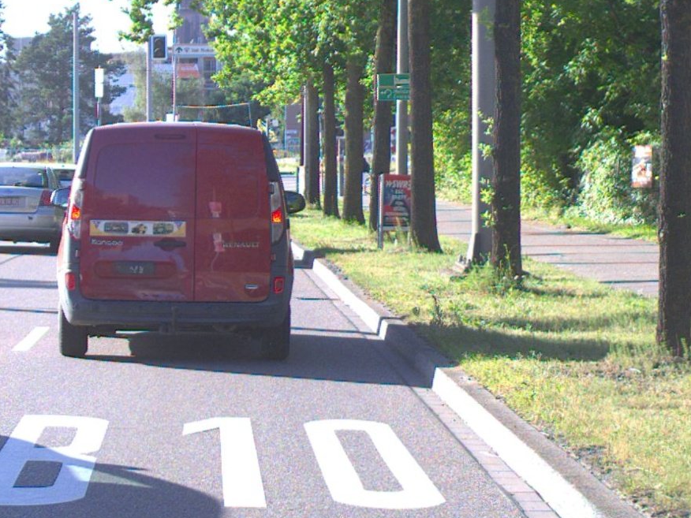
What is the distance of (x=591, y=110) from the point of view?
5994 centimetres

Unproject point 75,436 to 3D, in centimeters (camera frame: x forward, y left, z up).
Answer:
(1433, 143, -94)

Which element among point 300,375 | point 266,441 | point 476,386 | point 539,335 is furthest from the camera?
point 539,335

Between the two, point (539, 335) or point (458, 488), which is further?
point (539, 335)

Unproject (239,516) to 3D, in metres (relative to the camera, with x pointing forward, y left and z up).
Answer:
(11.19, 0.44, -1.06)

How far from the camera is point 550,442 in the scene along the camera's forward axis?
13047 mm

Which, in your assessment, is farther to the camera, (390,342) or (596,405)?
(390,342)

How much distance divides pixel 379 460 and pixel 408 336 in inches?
369

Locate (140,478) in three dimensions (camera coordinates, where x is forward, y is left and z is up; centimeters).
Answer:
(1237, 94, -100)

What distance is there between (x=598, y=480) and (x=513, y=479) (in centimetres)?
125

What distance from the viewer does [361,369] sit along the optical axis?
1899 centimetres

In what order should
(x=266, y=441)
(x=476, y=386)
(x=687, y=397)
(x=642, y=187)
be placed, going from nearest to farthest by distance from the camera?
1. (x=266, y=441)
2. (x=687, y=397)
3. (x=476, y=386)
4. (x=642, y=187)

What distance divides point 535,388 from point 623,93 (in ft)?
145

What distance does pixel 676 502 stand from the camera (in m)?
10.7

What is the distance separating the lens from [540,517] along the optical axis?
37.2ft

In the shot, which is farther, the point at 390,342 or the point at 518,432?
the point at 390,342

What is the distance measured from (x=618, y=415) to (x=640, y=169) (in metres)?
42.5

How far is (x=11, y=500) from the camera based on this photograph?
11.7 m

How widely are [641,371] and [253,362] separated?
11.8 ft

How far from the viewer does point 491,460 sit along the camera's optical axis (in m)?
13.5

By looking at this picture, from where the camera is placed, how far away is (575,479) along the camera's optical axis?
12.0 m

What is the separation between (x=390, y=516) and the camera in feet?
37.2

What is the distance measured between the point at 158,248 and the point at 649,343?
3.56m
